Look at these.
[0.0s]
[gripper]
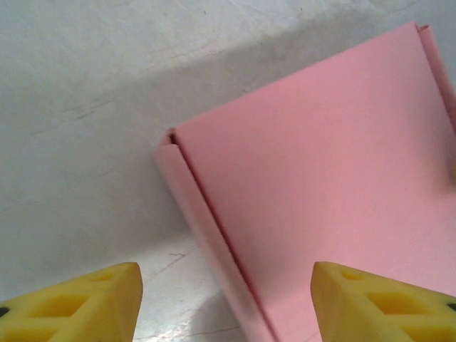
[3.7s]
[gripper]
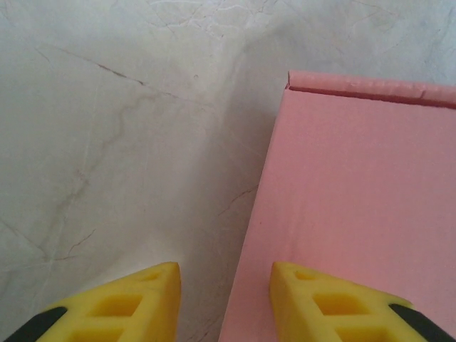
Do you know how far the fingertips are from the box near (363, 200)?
0.05 metres

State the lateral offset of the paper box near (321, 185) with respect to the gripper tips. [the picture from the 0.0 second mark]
right by 0.04 metres

